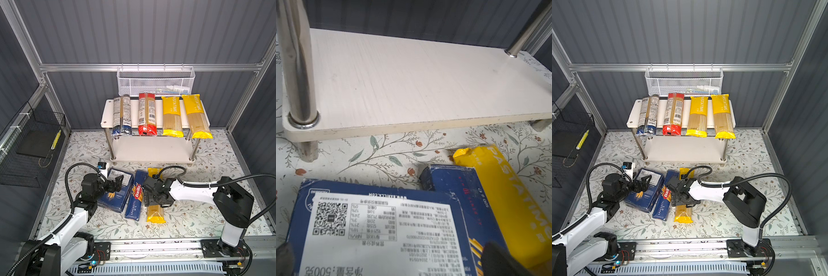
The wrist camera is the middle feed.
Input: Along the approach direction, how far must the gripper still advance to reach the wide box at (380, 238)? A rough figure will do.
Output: Around 3 centimeters forward.
